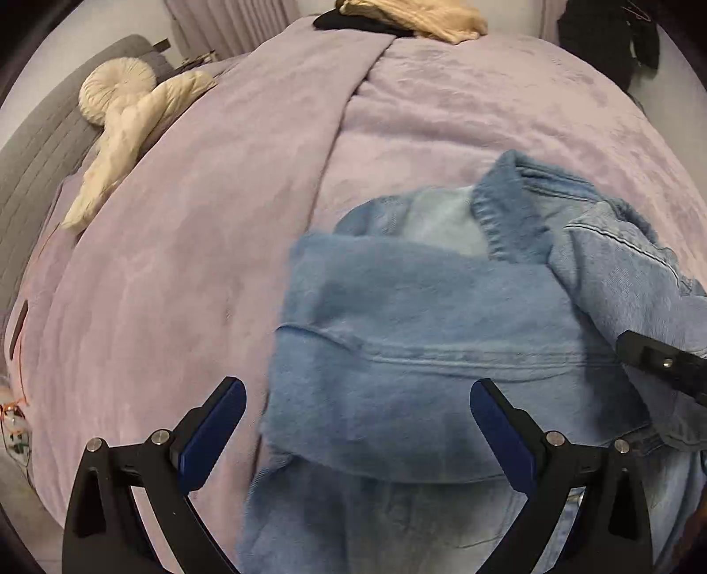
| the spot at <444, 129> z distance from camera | 25.5 centimetres. |
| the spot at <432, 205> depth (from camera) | 21.4 centimetres. |
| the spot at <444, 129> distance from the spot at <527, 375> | 27.0 centimetres. |
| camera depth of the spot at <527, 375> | 14.7 centimetres. |
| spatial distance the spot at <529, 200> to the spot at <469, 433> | 17.1 centimetres. |
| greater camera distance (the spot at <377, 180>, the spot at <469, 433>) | The spot at <377, 180>. |
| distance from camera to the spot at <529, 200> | 16.4 centimetres. |
